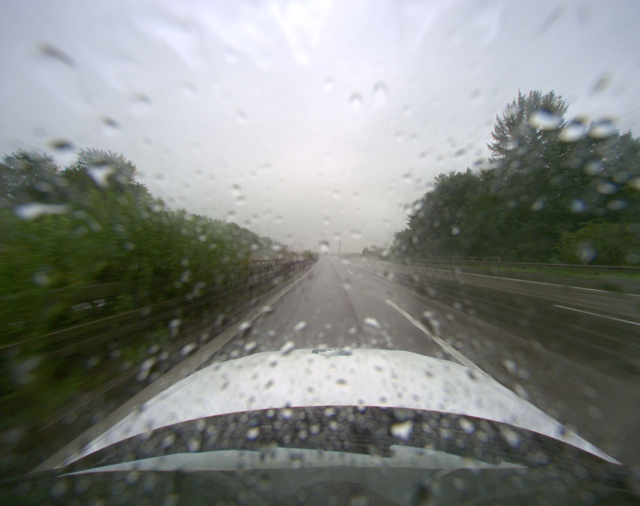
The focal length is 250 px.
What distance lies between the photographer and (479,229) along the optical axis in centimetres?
2739

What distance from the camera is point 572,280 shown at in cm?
1239

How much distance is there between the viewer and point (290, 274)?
55.3ft

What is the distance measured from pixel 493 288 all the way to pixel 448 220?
31.8 metres

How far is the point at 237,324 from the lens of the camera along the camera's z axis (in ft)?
18.9

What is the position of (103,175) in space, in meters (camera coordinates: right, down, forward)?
(-2.78, -0.98, 3.34)

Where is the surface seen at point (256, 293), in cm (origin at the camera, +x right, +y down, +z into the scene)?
(-234, 149, 947)

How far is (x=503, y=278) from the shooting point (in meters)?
14.0

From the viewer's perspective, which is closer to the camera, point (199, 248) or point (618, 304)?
point (199, 248)

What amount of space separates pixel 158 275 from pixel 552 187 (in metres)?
38.1

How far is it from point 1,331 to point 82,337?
57cm

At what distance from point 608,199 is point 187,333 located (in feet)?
117

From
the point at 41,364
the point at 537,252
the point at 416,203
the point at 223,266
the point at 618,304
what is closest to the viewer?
the point at 41,364

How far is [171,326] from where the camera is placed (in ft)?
14.7

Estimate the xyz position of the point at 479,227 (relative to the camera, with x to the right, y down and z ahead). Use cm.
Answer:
(1778, -276, 2744)

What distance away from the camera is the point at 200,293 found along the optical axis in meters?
5.26

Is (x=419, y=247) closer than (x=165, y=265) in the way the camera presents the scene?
No

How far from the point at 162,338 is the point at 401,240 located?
56.0 m

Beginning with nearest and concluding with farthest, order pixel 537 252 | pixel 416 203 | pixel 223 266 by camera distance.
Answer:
1. pixel 223 266
2. pixel 537 252
3. pixel 416 203

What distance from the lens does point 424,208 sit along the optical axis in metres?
43.9

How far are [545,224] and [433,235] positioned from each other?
24760 millimetres

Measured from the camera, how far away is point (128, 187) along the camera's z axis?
4142 mm

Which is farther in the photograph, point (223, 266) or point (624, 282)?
point (624, 282)
